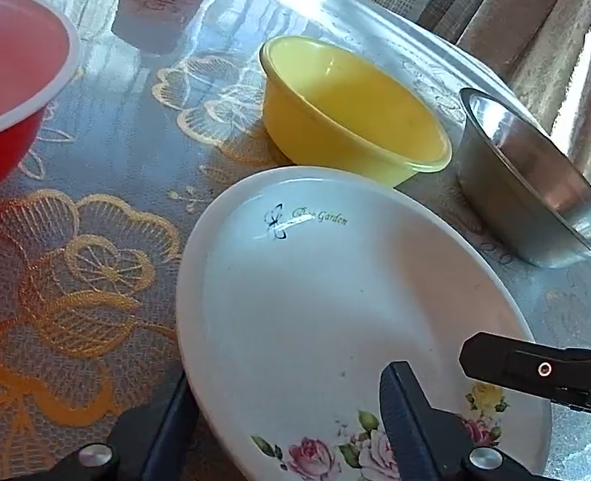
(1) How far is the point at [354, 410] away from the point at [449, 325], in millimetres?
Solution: 69 millimetres
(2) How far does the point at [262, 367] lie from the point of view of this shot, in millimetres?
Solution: 137 millimetres
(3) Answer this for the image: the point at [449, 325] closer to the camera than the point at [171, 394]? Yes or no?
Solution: No
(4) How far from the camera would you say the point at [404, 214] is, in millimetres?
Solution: 198 millimetres
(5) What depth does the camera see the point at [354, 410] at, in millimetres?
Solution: 143 millimetres
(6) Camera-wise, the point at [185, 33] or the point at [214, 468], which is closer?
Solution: The point at [214, 468]
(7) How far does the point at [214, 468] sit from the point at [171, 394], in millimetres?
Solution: 36 millimetres
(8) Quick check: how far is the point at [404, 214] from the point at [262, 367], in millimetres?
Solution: 100 millimetres
